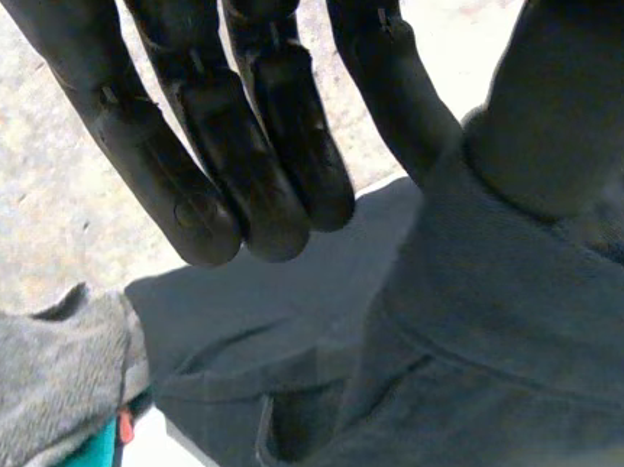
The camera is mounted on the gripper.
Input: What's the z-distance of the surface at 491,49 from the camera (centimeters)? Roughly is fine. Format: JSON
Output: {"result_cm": 78}
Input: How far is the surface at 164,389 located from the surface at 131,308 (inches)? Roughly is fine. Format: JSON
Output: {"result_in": 4}
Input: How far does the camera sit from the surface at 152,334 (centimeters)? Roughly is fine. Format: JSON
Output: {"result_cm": 38}
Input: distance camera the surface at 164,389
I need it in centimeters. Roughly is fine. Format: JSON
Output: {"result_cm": 33}
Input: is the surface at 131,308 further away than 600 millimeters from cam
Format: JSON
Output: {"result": false}
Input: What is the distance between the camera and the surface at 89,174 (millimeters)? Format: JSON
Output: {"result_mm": 637}
